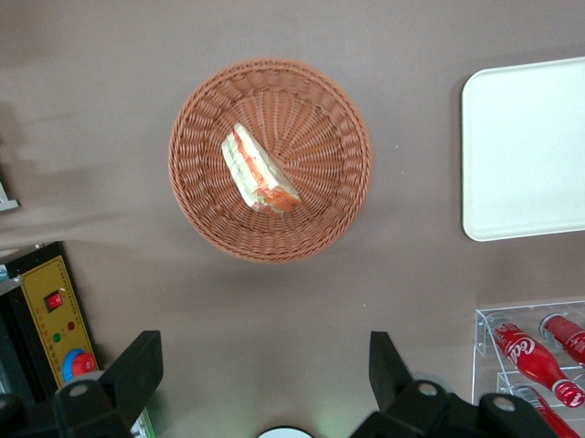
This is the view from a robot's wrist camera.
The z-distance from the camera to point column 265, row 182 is 0.45 m.
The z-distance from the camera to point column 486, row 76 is 0.53 m.
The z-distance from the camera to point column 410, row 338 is 0.64 m.
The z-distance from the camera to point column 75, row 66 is 0.53 m.
